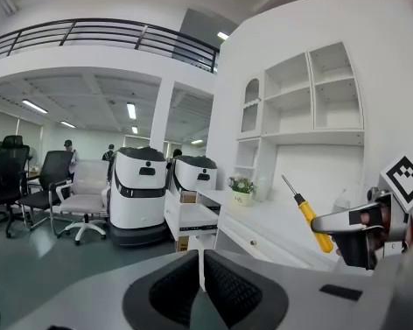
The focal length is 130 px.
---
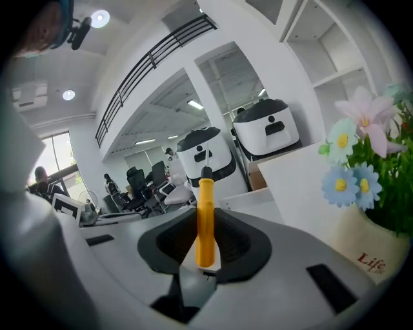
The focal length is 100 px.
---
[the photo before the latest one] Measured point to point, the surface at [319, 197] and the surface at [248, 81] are 1.21 meters apart.
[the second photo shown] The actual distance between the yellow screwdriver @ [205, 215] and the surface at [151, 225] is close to 0.06 meters.
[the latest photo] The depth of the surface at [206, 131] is 0.87 meters.
